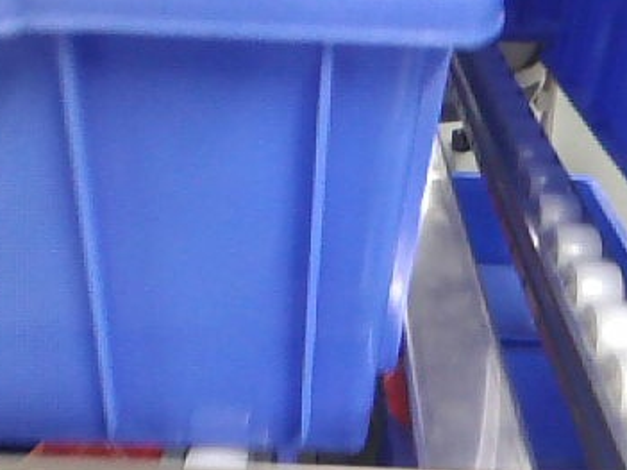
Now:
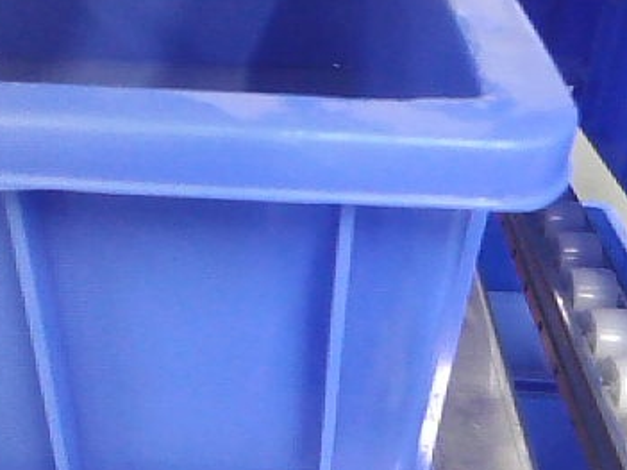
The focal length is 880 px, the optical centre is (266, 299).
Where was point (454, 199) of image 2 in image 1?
[412, 35]
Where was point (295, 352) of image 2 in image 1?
[287, 194]
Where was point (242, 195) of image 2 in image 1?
[243, 34]
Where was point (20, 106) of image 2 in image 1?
out of view
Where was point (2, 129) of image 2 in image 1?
out of view
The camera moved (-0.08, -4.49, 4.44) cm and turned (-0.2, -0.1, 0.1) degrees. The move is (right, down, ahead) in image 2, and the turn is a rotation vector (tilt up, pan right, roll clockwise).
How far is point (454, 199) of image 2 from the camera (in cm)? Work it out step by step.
Match in image 1: (412, 35)
Lens distortion: small
With the camera's turn undone = (412, 35) rotated by (0.2, 0.1, -0.1) degrees = (413, 31)
Disparity in y = 31 - 199 = -168 px
Pixels from centre = 31 - 299 = -268 px
Depth = (focal length * move down - pixels from centre * move ahead) / disparity = (880 * (-4.49) - (-268) * 4.44) / (-168) = (-3951.2 - (-1189.92)) / (-168) = -2761.28 / (-168) = 16.4 cm
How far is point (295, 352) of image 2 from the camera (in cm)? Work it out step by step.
Match in image 1: (287, 194)
Lens distortion: small
With the camera's turn undone = (287, 194) rotated by (0.2, 0.1, -0.1) degrees = (288, 191)
Disparity in y = 191 - 352 = -161 px
Pixels from centre = 191 - 299 = -108 px
Depth = (focal length * move down - pixels from centre * move ahead) / disparity = (880 * (-4.49) - (-108) * 4.44) / (-161) = (-3951.2 - (-479.52)) / (-161) = -3471.68 / (-161) = 21.6 cm
